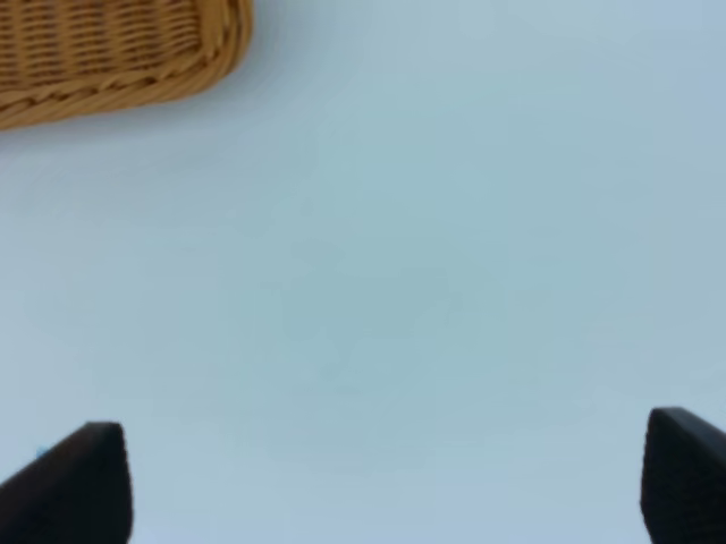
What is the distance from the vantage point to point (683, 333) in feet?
1.243

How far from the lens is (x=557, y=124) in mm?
394

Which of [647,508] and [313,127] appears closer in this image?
[647,508]

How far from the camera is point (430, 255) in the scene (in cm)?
38.2

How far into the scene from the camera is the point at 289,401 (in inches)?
14.56

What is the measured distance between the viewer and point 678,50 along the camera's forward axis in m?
0.401

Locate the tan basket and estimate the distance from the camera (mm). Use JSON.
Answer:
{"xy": [115, 58], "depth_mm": 368}

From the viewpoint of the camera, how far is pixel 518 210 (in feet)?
1.269

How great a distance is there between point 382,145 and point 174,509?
0.228m

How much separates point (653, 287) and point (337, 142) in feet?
0.639

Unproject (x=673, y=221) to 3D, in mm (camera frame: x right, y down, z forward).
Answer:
(175, -31, 388)

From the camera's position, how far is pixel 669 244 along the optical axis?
386 mm

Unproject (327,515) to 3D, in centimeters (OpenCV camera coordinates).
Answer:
(-1.8, 12.6, 36.2)

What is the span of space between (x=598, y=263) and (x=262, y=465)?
215 millimetres

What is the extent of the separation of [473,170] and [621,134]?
0.087 meters

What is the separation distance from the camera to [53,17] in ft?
1.228

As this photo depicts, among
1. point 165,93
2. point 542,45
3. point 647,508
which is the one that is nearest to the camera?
point 647,508

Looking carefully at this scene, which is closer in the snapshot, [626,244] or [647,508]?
[647,508]
